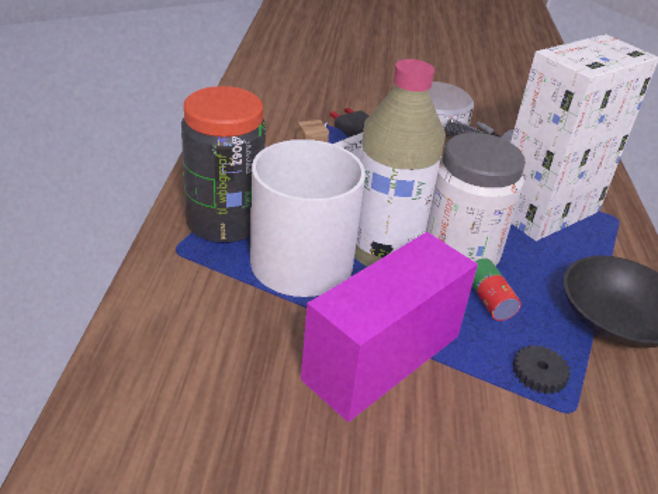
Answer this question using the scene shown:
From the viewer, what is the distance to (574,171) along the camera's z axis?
0.612 m

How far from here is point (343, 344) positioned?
1.421ft

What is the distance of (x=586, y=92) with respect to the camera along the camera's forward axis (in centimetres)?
54.8

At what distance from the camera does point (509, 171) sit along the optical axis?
0.537 meters

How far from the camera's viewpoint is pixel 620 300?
584 mm

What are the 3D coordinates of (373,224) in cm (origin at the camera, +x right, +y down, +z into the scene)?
(3.7, -1.9, 56.9)

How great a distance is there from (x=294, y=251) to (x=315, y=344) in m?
0.097

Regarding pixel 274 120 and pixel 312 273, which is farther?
pixel 274 120

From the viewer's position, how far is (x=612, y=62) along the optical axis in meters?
0.568

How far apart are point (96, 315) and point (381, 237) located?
23.6 cm

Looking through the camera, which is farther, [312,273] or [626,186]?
[626,186]

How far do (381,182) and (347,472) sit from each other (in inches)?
8.73

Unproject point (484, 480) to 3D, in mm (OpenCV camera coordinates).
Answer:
(101, 151, 444)

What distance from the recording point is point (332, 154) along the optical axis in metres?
0.570

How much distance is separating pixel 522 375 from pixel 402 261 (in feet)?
0.410

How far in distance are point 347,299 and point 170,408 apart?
0.143m

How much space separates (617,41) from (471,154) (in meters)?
0.196

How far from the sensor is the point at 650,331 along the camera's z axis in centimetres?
55.6

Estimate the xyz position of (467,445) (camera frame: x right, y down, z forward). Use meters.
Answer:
(0.094, 0.134, 0.464)

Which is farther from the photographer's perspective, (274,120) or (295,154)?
(274,120)

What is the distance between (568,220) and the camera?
663mm
